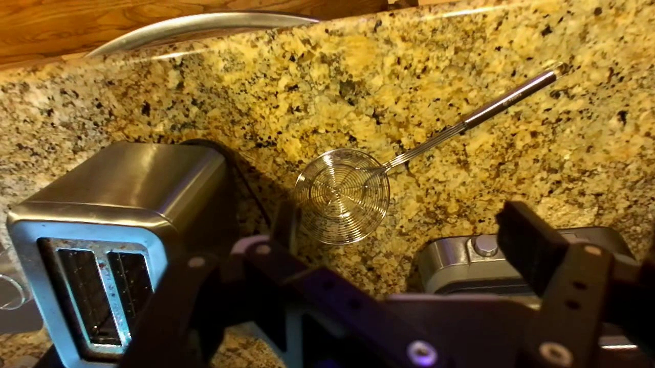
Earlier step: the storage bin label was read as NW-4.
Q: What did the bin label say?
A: NW-4
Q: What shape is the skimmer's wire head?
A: The wire head is round, with rings of wire inside one another.
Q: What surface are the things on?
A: A speckled stone countertop
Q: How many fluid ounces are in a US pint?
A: There are 16 US fluid ounces in a US pint.
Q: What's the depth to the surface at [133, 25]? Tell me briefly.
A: Approximately 131.6 cm.
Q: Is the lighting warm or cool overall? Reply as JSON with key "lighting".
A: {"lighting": "warm"}
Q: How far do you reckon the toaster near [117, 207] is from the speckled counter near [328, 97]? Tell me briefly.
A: I get 28.2 cm.
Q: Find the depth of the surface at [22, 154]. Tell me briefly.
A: Close to 56.5 cm.
